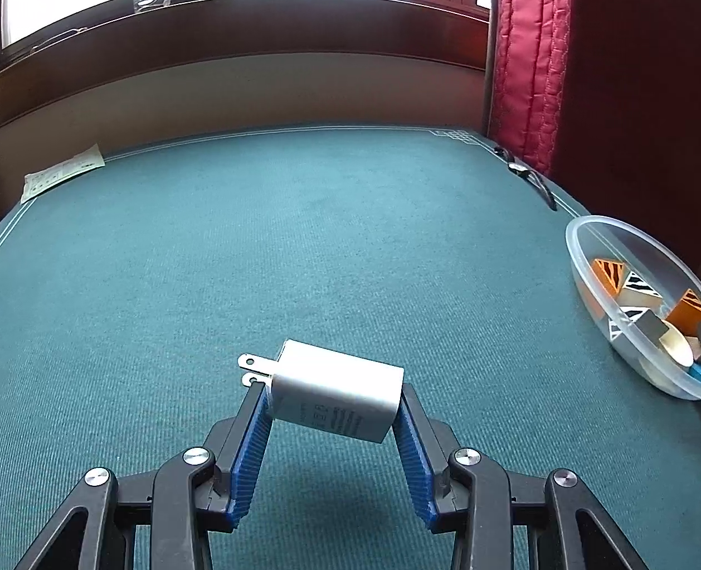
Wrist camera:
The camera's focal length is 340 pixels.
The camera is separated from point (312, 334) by 19 cm.
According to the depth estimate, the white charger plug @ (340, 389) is 10 cm from the camera.
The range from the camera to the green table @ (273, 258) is 24 cm.
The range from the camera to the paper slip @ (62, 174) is 35 cm.
